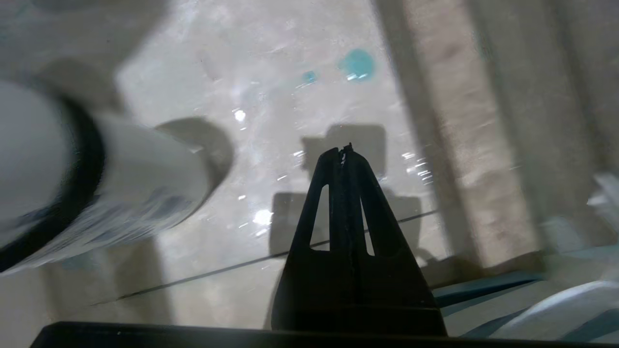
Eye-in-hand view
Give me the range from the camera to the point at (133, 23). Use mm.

259

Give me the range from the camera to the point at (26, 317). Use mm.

234

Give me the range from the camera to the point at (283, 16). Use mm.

266

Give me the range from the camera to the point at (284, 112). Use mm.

260

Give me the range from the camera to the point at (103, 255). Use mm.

248

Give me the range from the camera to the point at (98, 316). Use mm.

243

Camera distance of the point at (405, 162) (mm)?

263

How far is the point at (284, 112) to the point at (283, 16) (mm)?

84

